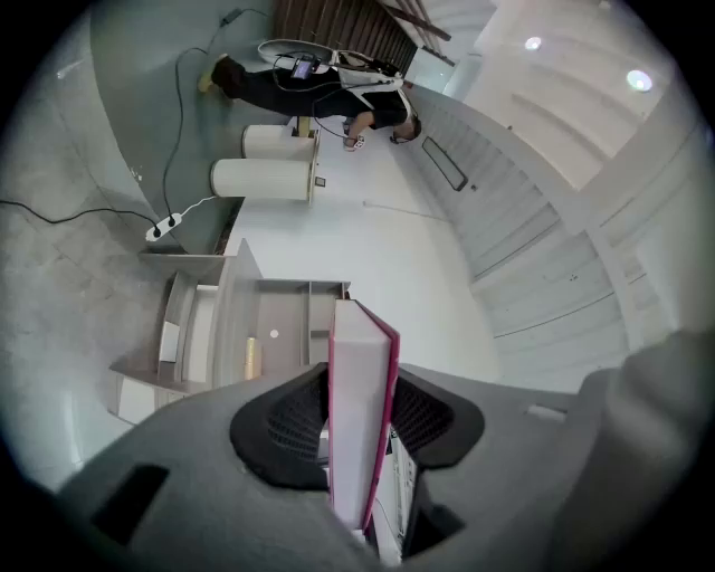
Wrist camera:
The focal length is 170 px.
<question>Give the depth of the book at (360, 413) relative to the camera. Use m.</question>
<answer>Close to 0.088 metres.</answer>
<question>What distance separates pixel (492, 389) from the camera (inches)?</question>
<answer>Approximately 2.4 inches.</answer>
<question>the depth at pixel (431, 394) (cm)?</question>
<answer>The camera is 6.4 centimetres from pixel (431, 394).</answer>
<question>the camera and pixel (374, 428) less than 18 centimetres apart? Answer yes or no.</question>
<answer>yes</answer>
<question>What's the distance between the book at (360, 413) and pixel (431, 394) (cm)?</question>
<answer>4.9 centimetres or so.</answer>
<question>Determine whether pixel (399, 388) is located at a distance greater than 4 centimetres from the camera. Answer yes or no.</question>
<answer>yes</answer>
